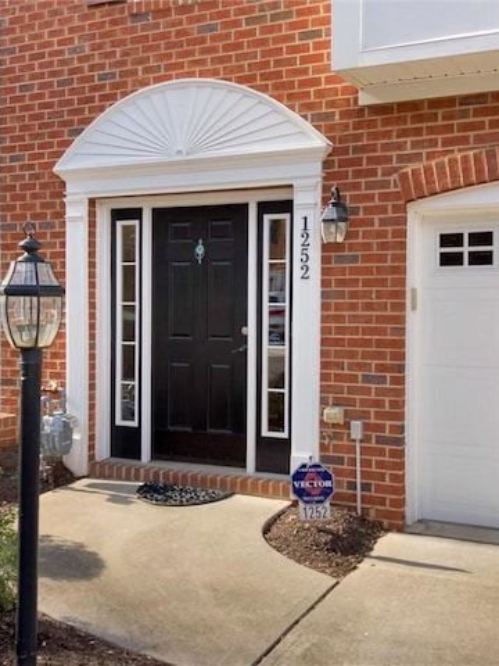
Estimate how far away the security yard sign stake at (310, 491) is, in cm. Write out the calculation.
Edge pixels: (312, 461), (312, 521)
Actual size ≈ 38.1 cm
Size in pixels = 521 − 461 = 60 px
Focal length ≈ 720 px
Distance from the camera = focal length × actual size ÷ size in pixels = 720 × 38.1 ÷ 60 = 457.2 cm
